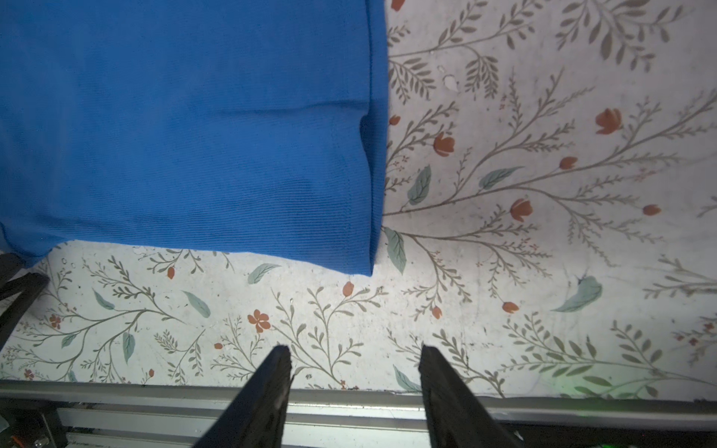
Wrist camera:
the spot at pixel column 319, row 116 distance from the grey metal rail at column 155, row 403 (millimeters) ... 296
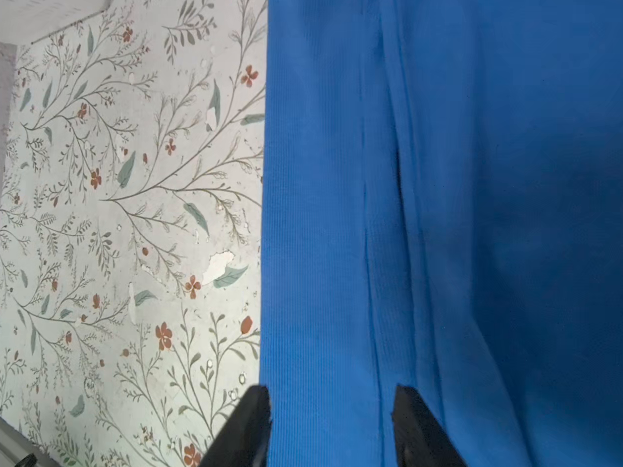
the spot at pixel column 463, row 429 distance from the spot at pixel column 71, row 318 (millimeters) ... 348
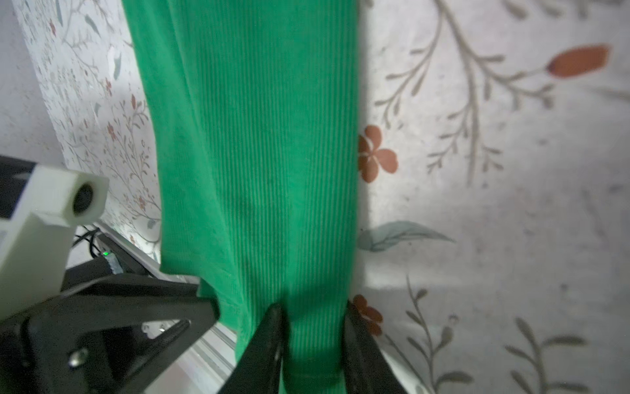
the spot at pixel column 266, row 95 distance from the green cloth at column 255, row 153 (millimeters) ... 22
